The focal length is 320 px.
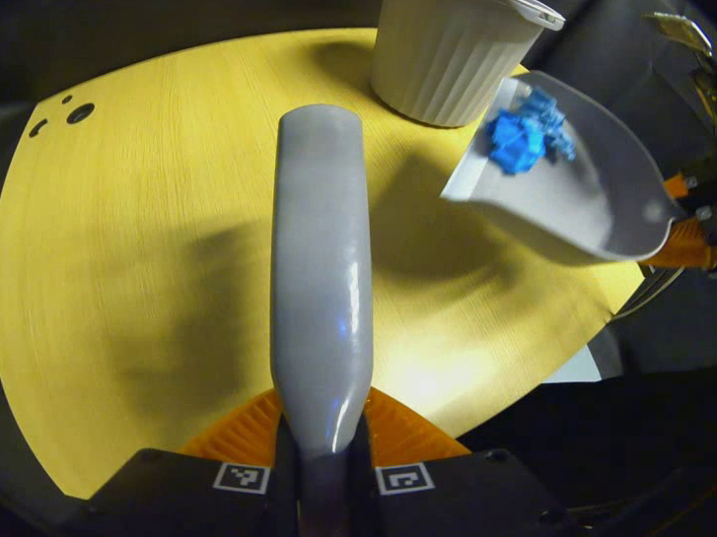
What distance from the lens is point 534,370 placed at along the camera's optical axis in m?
0.197

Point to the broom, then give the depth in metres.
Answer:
(321, 268), 0.105 metres

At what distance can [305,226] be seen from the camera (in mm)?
108

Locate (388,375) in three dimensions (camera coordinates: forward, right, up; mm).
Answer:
(182, 19, -74)

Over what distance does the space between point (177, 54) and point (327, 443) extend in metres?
0.447

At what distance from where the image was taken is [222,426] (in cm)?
9.5

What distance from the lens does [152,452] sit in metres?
0.063

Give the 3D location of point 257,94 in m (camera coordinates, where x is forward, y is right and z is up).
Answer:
(0.241, -0.090, 0.184)

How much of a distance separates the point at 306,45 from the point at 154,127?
229 millimetres

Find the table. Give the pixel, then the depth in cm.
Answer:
(137, 279), 16.8 cm

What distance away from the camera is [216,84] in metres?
0.238

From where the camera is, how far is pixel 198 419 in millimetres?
149

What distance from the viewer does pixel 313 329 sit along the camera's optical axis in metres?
0.101

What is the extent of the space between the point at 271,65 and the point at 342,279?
308 mm

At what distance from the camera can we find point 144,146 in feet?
0.640

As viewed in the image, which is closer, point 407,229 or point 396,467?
point 396,467

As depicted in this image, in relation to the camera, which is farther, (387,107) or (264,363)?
(387,107)

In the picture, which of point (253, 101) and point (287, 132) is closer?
point (287, 132)

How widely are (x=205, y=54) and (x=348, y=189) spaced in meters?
0.336
